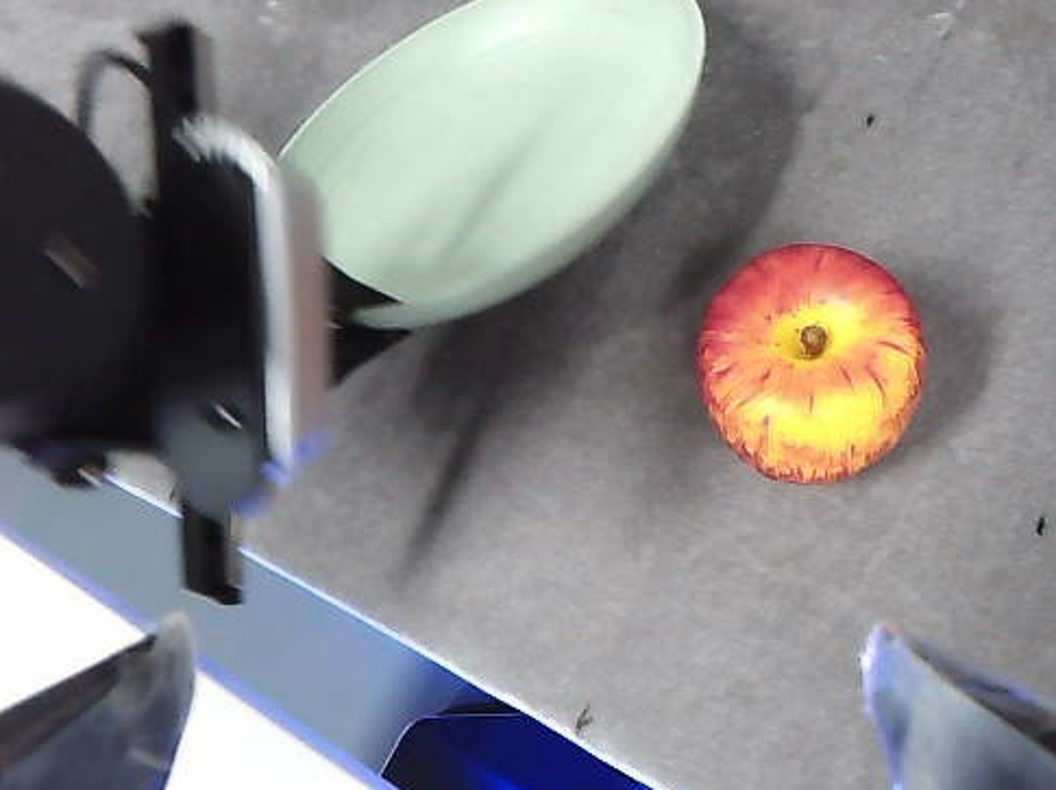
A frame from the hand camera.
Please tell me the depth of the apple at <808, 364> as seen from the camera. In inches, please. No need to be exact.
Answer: 11 inches, roughly.
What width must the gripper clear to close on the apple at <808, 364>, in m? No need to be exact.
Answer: Maybe 0.07 meters.
